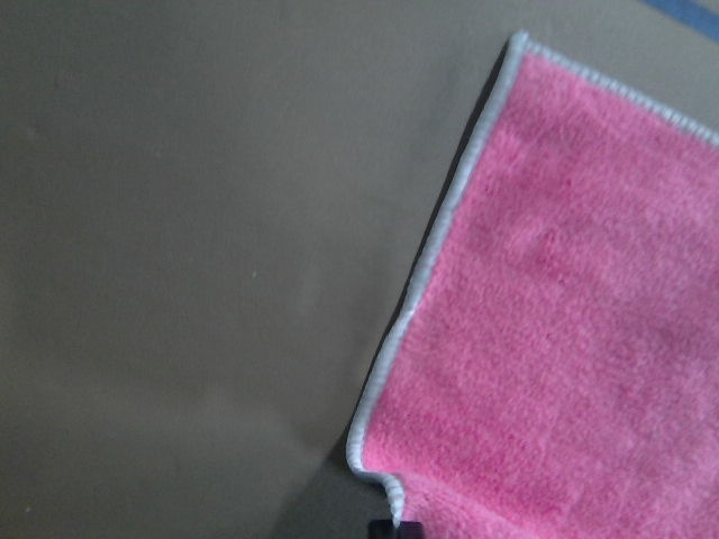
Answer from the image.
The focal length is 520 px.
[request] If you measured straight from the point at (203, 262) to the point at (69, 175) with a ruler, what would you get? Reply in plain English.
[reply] A straight line from the point at (203, 262) to the point at (69, 175) would be 5.1 centimeters long.
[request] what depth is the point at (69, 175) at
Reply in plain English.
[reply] From the viewpoint of this photo, the point at (69, 175) is 17.2 centimeters away.
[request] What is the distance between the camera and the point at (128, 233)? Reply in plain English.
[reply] From the lens, the point at (128, 233) is about 17.6 centimeters away.
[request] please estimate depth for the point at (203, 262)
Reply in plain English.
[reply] The point at (203, 262) is at a depth of 18.1 centimeters.
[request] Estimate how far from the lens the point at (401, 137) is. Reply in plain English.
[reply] The depth of the point at (401, 137) is 18.9 centimeters.
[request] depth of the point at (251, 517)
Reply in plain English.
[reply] The range from the camera to the point at (251, 517) is 18.9 centimeters.
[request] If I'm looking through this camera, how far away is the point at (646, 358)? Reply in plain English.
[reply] The estimated depth of the point at (646, 358) from the camera is 21.0 centimeters.
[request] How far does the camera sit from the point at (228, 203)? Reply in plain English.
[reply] Looking through the camera, the point at (228, 203) is about 18.1 centimeters away.
